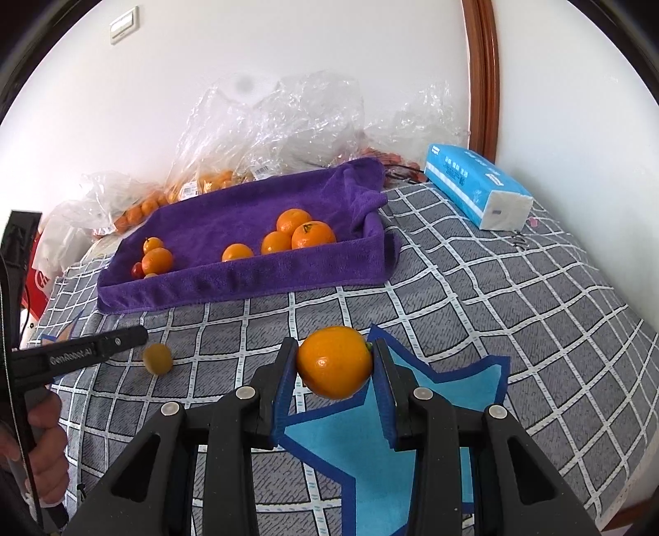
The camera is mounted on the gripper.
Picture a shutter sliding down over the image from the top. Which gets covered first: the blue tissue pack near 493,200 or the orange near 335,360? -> the blue tissue pack
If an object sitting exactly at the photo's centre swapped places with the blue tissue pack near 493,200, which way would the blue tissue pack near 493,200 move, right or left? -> left
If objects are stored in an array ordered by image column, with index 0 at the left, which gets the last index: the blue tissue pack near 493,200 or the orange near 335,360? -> the blue tissue pack
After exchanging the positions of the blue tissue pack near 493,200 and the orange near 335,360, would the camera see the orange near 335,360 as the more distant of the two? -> yes
